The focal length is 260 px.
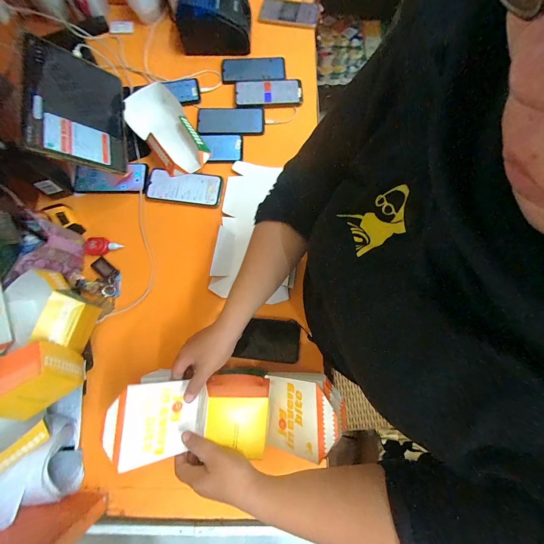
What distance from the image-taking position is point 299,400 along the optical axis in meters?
0.399

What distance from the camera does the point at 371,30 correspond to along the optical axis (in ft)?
4.508

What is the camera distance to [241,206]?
1.928 feet

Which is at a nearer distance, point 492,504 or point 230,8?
point 492,504

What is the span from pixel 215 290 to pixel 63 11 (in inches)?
33.28

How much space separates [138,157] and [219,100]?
0.810 feet

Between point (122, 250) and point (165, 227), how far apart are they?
4.35 inches

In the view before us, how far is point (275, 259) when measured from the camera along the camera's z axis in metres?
0.383

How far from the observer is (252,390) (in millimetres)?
392

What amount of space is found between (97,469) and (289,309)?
1.477 feet

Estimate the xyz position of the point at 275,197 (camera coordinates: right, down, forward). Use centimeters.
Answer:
(0.5, -11.9, 41.4)

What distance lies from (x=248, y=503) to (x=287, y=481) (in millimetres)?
53

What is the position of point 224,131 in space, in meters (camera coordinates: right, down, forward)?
(-0.117, -0.348, 0.636)

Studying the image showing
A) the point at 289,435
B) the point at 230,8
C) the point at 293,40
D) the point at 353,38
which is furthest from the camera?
the point at 353,38

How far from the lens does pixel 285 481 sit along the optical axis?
33.2cm

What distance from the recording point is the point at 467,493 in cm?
28.1

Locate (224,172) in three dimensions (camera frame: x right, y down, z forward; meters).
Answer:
(-0.111, -0.233, 0.604)

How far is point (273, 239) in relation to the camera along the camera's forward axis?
0.373 metres

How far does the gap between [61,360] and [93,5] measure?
884 mm

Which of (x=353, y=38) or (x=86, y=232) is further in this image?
(x=353, y=38)

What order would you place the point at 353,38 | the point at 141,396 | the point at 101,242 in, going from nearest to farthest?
the point at 141,396, the point at 101,242, the point at 353,38

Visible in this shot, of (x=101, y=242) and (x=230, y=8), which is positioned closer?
(x=101, y=242)

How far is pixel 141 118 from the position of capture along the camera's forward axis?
59.2 cm
